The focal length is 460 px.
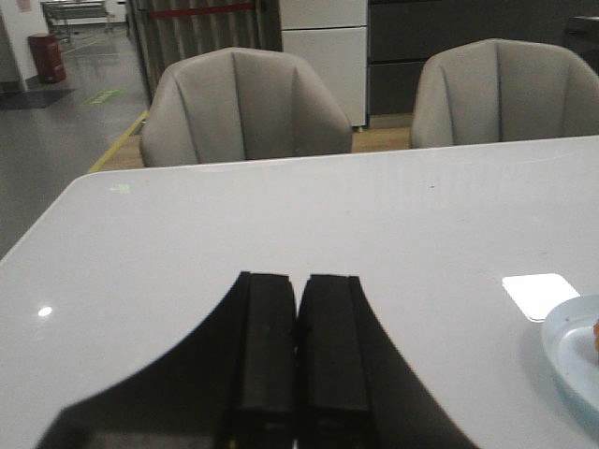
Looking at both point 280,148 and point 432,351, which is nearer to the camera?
point 432,351

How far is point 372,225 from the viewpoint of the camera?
645mm

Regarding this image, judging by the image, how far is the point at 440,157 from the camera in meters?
0.871

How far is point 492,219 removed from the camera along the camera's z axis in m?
0.644

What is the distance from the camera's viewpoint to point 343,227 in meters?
0.644

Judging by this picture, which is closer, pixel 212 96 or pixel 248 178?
pixel 248 178

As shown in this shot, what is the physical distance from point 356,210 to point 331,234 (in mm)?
79

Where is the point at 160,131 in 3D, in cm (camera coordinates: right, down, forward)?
(-31.3, -16.2, 103.2)

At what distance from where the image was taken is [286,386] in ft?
0.256

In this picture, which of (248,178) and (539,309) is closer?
(539,309)

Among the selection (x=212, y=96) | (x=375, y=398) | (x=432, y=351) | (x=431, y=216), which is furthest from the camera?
(x=212, y=96)

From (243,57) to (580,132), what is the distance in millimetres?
801

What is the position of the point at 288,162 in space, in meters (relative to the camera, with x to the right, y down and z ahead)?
(-0.022, -0.081, 0.890)

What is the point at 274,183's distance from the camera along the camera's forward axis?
0.796 meters

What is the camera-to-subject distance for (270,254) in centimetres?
58.7

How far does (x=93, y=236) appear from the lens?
655 millimetres

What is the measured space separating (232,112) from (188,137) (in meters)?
0.131

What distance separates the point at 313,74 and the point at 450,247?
0.693m

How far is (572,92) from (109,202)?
0.994 meters

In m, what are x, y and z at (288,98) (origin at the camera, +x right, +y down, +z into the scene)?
(-0.028, -0.260, 1.136)

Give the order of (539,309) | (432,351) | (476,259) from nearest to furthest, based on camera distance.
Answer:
(432,351)
(539,309)
(476,259)

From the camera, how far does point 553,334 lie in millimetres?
433

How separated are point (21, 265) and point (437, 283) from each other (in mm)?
517
